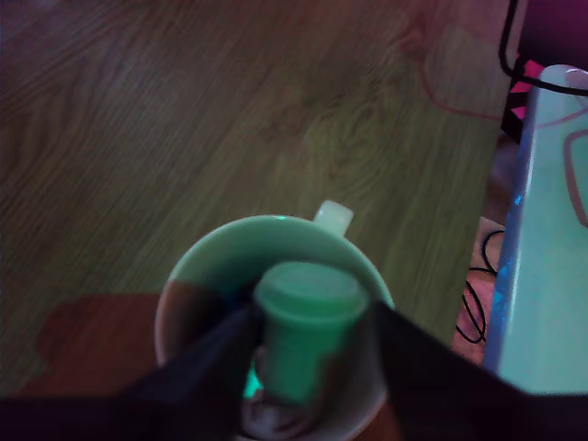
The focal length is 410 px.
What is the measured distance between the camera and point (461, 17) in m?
0.377

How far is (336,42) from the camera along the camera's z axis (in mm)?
334

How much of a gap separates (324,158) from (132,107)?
12.9 cm

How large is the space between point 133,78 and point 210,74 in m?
0.052

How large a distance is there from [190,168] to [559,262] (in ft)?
0.786

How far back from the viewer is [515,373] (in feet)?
0.746

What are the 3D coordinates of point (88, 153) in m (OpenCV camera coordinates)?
(-0.124, -0.042, 0.249)

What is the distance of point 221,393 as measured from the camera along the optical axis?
94mm

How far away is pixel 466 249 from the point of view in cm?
25.8

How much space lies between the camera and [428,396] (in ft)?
0.276

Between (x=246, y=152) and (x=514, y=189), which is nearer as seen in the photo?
(x=246, y=152)

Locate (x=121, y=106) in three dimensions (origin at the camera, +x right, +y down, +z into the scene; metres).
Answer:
(-0.113, -0.077, 0.270)

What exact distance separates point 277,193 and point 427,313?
113mm

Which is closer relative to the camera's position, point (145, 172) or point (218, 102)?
point (145, 172)

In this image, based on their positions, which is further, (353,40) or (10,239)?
(353,40)

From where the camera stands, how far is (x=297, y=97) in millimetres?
298

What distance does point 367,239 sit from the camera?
25.0cm
